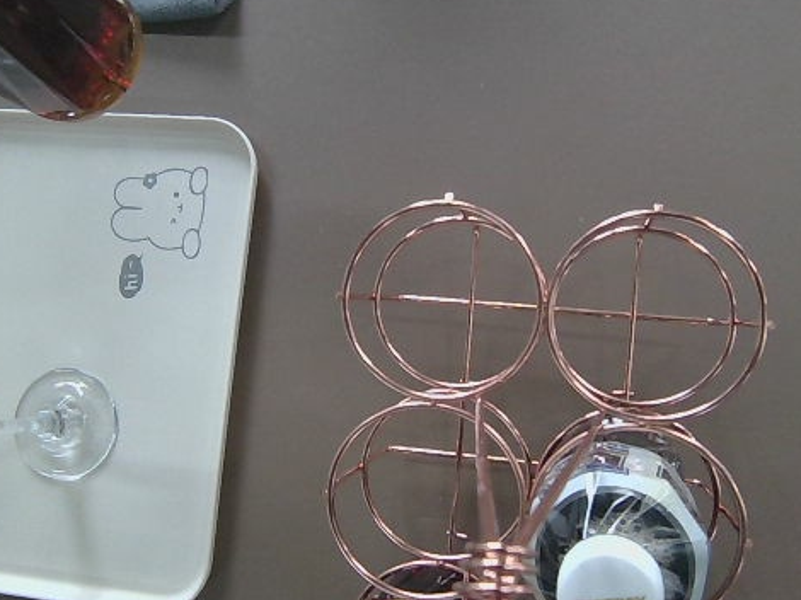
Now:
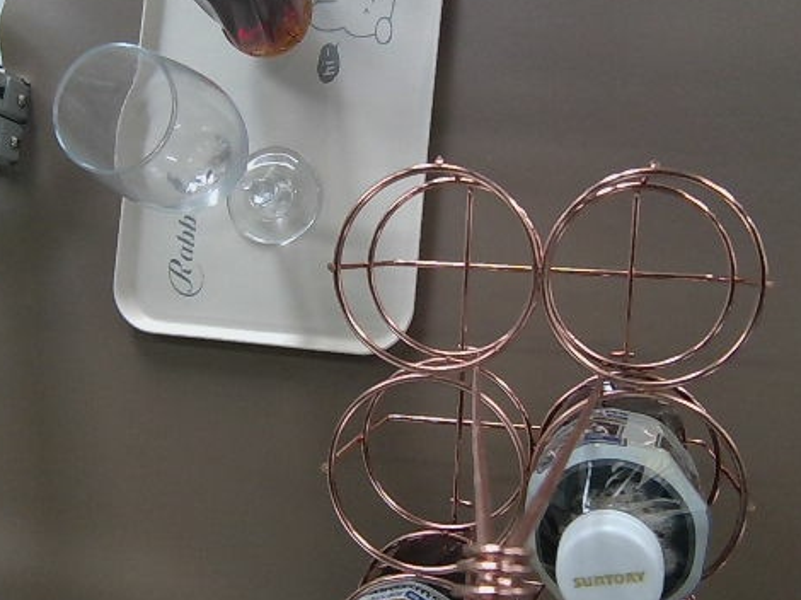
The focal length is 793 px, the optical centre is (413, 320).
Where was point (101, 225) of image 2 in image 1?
out of view
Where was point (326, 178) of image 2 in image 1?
[123, 404]
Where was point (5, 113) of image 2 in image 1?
out of view
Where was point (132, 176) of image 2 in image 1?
out of view
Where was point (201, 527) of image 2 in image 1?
out of view
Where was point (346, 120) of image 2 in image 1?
[147, 340]
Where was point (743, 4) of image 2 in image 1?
[569, 232]
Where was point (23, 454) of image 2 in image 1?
out of view
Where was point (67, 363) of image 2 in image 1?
out of view
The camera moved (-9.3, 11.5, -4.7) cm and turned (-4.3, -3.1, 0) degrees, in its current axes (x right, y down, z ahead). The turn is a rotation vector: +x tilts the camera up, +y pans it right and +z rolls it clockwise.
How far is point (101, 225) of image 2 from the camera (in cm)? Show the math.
Same point in image 1: out of view, so can't triangulate
Depth ≈ 58.7 cm
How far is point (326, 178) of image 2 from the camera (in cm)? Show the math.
Same point in image 1: (123, 404)
Lens distortion: small
Corrected for the turn = (123, 404) rotated by (4.3, 3.1, 0) degrees = (172, 343)
Parallax in y = 343 - 178 = 165 px
Pixels from centre = 343 - 320 = 23 px
Depth = (focal length × move down - pixels from centre × move ahead) / parallax = (793 × 11.5 - 23 × (-4.7)) / 165 = (9119.5 - (-108.1)) / 165 = 9227.6 / 165 = 55.9 cm
